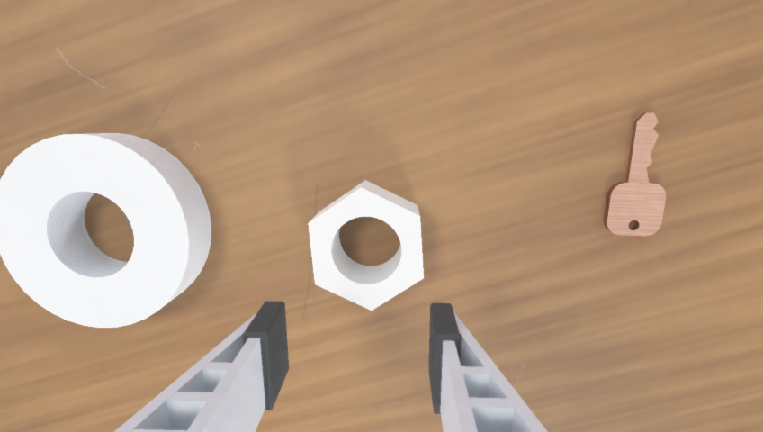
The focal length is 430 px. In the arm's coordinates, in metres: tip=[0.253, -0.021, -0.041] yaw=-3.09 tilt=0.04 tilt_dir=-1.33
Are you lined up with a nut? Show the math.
Nut: pixel (355, 274)
Going straight down, the gripper lands at: (368, 285)
Error right in the image ≈ -0.005 m
Error up in the image ≈ 0.001 m
Image right, in the arm's axes = (cos(yaw), sin(yaw)) = (cos(-3.09), sin(-3.09)) = (-0.999, -0.052)
Image up, in the arm's axes = (-sin(yaw), cos(yaw)) = (0.052, -0.999)
Move = error right × image right + error up × image up = -0.005 × (-0.999, -0.052) + 0.001 × (0.052, -0.999) = (0.005, -0.001) m
Target = tip + move = (0.253, -0.021) + (0.005, -0.001) = (0.258, -0.022) m
Length of the move = √(0.005² + (-0.001)²) = 0.005 m
Lined up (within 0.02 m)? 0.005 < 0.02, so yes
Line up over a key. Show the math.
Key: pixel (637, 187)
Going straight down, the gripper lands at: (368, 285)
Error right in the image ≈ 0.099 m
Error up in the image ≈ 0.033 m
Image right, in the arm's axes = (cos(yaw), sin(yaw)) = (cos(-3.09), sin(-3.09)) = (-0.999, -0.052)
Image up, in the arm's axes = (-sin(yaw), cos(yaw)) = (0.052, -0.999)
Move = error right × image right + error up × image up = 0.099 × (-0.999, -0.052) + 0.033 × (0.052, -0.999) = (-0.097, -0.038) m
Target = tip + move = (0.253, -0.021) + (-0.097, -0.038) = (0.156, -0.059) m
Length of the move = √((-0.097)² + (-0.038)²) = 0.104 m
Lined up already (within 0.02 m)? 0.104 ≥ 0.02, so no
